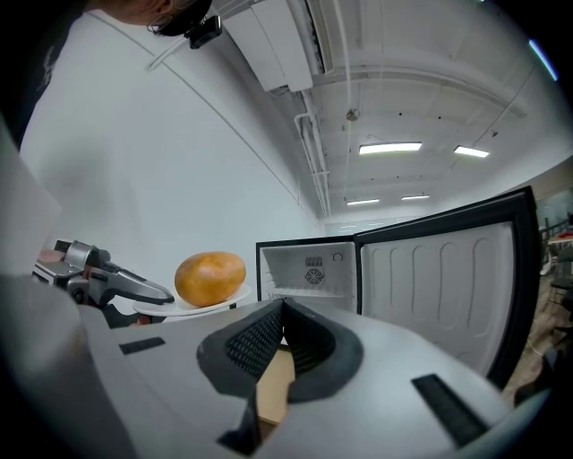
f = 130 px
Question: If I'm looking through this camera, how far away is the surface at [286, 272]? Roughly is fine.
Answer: Approximately 0.69 m.

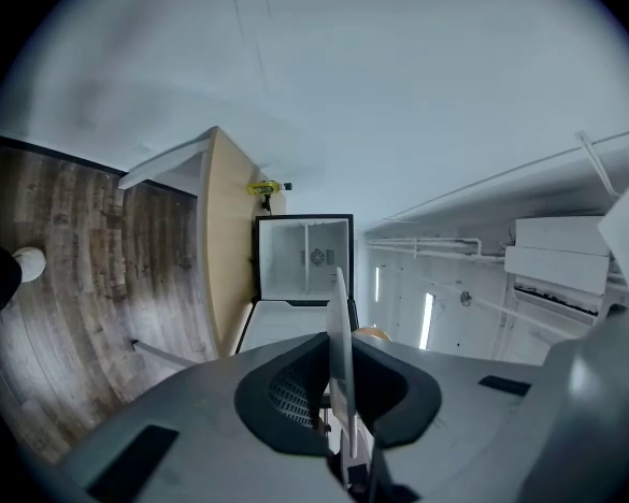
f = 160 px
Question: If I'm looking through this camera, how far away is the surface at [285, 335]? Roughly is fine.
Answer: Approximately 0.55 m.

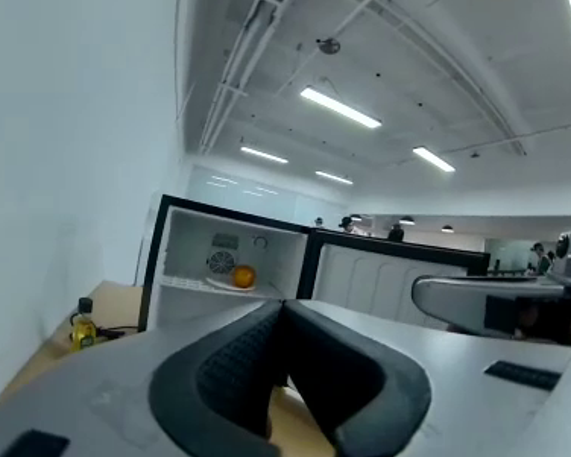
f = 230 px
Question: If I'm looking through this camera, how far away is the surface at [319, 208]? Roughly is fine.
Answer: Approximately 5.56 m.

